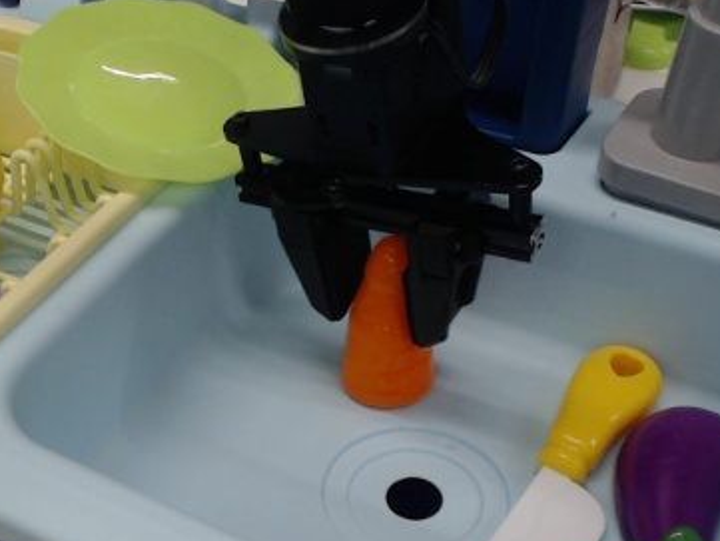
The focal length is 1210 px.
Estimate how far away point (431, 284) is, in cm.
36.2
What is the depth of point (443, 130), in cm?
35.2
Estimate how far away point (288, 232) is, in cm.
38.1
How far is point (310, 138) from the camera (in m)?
0.36
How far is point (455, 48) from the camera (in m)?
0.35
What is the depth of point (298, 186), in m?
0.37
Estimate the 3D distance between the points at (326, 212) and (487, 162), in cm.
5.8
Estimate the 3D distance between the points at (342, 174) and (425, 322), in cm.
5.7
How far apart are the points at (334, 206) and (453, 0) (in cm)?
6.9
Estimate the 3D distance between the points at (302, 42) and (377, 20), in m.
0.02
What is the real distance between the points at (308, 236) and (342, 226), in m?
0.02
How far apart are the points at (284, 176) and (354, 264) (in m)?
0.04
